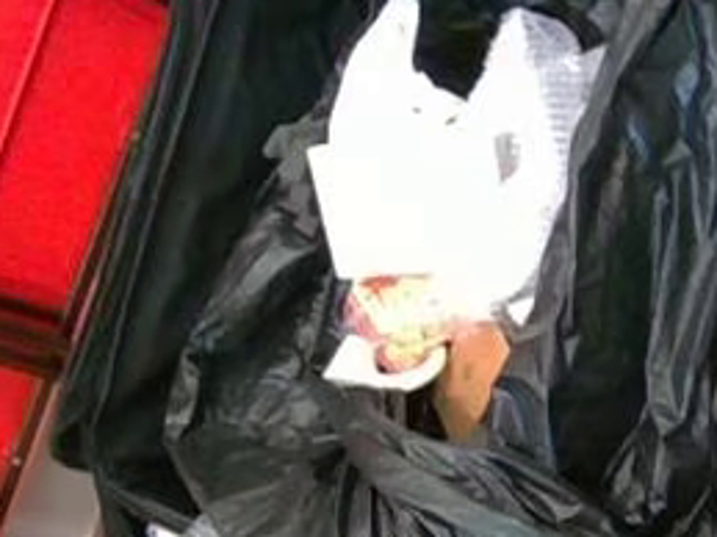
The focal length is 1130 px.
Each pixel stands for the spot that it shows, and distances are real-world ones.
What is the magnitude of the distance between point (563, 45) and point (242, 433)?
364 mm

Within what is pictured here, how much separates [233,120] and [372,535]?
0.383 metres

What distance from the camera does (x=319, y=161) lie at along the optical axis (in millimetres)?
835

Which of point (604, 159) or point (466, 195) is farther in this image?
point (466, 195)

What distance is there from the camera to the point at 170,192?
0.905 m

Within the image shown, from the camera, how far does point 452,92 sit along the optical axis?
795 millimetres

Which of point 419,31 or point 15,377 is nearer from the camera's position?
point 419,31

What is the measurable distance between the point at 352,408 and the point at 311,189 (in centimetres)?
19.6

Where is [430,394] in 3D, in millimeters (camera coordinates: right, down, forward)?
(54, 92, 822)

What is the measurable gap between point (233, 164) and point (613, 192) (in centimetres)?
35.4

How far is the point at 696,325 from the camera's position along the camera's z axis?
0.675m

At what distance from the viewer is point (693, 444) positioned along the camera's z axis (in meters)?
0.662

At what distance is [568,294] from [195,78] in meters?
0.379

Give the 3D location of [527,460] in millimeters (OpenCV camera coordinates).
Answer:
(101, 114, 657)

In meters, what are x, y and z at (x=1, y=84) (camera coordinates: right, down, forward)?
(-0.325, -0.165, 1.109)

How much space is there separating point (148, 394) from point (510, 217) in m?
0.335

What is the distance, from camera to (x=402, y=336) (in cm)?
83.1

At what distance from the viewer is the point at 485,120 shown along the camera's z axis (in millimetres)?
750

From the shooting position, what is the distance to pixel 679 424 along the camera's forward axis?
659 mm

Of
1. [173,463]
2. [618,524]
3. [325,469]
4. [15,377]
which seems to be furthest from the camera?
[15,377]

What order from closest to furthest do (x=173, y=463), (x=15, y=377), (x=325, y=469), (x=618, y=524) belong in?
(x=618, y=524)
(x=325, y=469)
(x=173, y=463)
(x=15, y=377)

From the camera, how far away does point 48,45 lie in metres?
1.123
